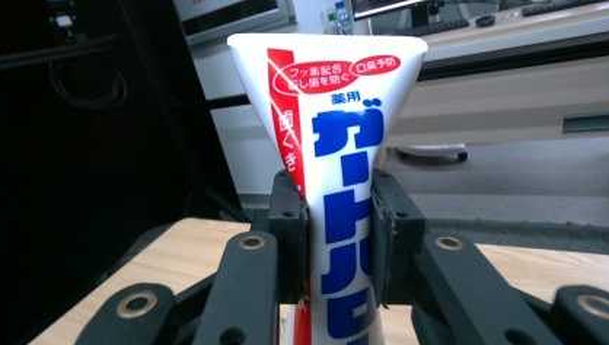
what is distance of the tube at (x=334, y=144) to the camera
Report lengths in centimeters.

About 8.5 centimeters.

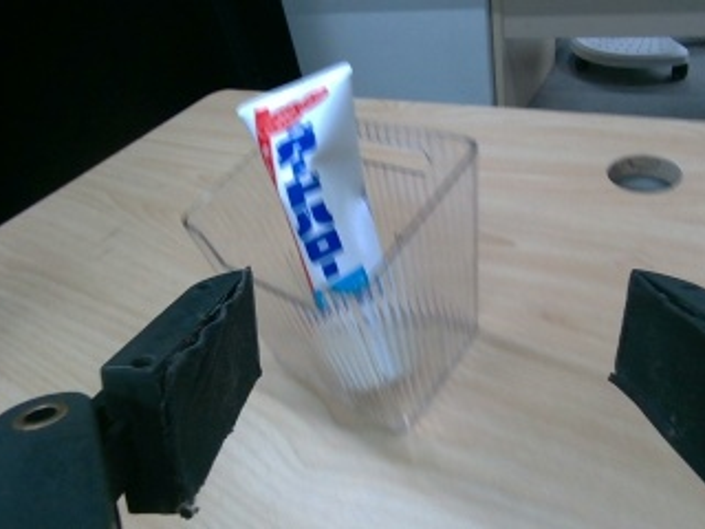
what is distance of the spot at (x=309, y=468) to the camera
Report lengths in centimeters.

About 23.4 centimeters.

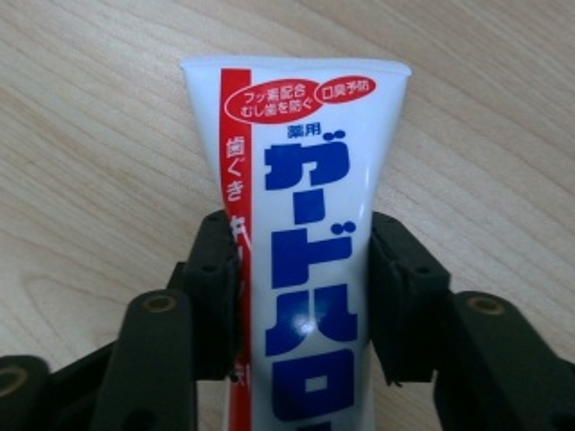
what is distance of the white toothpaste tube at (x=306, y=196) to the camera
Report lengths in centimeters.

About 8.3 centimeters.

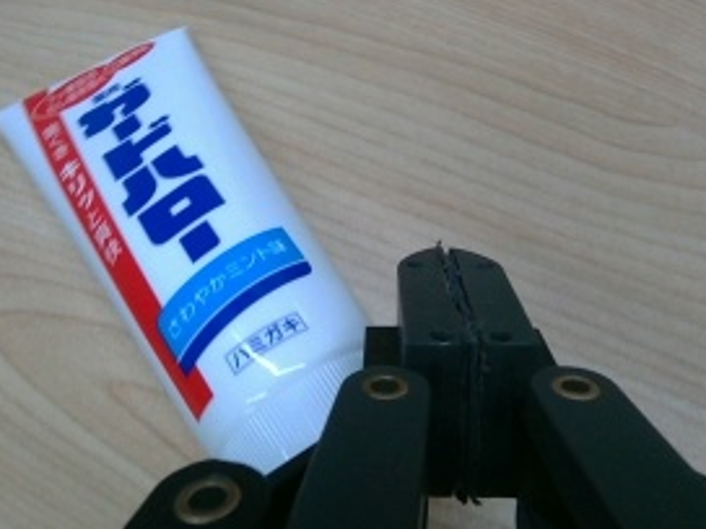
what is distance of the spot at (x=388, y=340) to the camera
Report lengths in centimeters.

About 9.2 centimeters.

